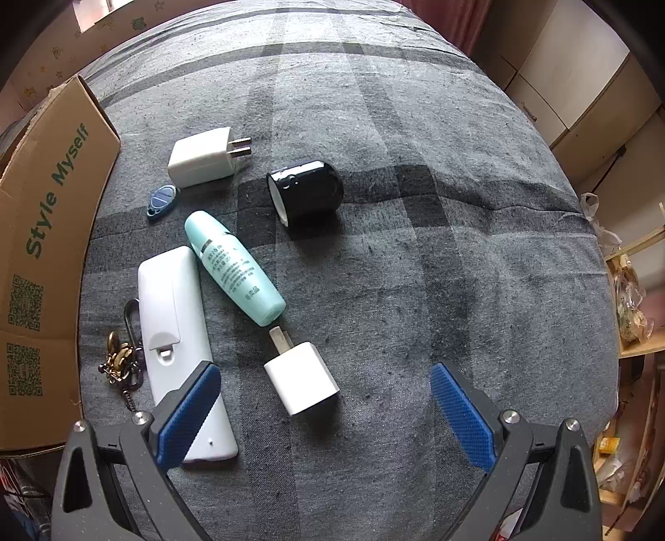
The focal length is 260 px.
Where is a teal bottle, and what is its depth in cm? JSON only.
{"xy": [235, 268], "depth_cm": 13.1}
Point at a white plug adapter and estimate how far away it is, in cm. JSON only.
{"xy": [203, 157], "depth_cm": 15.3}
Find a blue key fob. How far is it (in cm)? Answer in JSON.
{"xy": [162, 200], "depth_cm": 16.1}
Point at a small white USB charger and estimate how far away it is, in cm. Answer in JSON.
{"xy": [301, 376], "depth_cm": 11.7}
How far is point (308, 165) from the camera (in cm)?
14.1
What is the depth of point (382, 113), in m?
0.197
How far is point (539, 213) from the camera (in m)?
0.170
